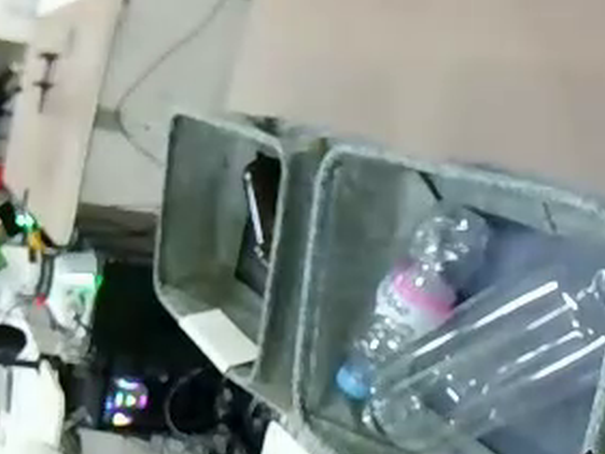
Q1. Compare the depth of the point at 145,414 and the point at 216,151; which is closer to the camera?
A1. the point at 216,151

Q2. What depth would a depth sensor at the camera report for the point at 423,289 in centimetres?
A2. 52.5 cm

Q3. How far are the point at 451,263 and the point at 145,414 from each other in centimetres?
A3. 190.3 cm

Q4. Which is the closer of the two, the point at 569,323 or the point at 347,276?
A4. the point at 569,323

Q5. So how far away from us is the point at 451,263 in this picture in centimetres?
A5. 52.9 cm

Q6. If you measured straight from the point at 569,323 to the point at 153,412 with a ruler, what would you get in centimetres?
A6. 196.9 cm

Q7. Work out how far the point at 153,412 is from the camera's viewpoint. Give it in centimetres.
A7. 226.4 cm

